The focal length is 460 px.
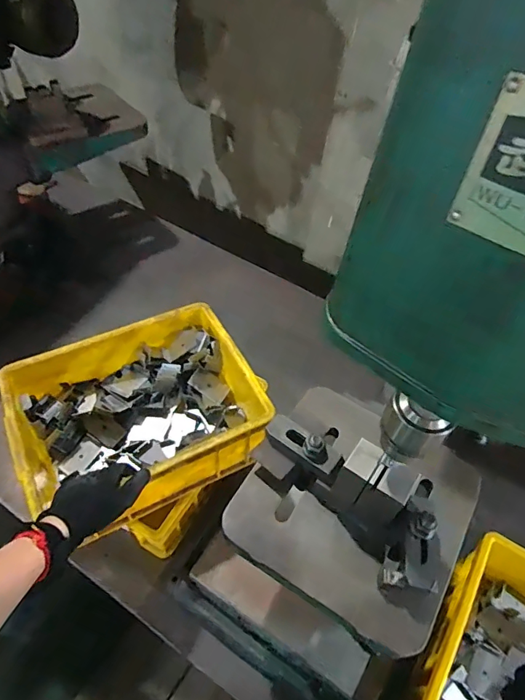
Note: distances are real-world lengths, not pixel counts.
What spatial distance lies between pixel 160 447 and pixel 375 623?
15.50 inches

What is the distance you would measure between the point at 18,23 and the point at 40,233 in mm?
398

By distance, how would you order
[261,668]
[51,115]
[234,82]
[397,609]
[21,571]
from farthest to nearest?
[234,82]
[51,115]
[261,668]
[397,609]
[21,571]

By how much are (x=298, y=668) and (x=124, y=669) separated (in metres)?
0.780

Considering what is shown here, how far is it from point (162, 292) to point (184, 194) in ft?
2.055

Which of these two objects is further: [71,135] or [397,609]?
[71,135]

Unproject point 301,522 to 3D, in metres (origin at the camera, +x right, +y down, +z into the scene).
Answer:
(0.045, 0.199, 0.517)

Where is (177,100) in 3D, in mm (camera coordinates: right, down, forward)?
(-272, -799, 1497)

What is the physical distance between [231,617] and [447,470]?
37.5 centimetres

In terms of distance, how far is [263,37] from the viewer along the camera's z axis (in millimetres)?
1284

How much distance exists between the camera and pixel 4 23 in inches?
33.10

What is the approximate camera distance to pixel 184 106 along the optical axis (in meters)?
1.502

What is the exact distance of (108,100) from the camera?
1.078 metres

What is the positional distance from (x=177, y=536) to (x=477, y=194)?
71.6cm

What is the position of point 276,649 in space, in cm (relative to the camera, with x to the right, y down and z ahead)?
(2.0, 42.0, 62.5)

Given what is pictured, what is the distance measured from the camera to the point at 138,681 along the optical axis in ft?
3.708

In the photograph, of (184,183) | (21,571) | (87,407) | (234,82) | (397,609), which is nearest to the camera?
(21,571)

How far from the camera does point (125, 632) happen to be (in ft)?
3.994

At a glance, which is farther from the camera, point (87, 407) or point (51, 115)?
point (51, 115)

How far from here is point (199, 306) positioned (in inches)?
29.89

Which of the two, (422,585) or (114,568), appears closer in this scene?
(422,585)

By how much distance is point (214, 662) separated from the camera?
65.5cm

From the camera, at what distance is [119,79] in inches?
57.46
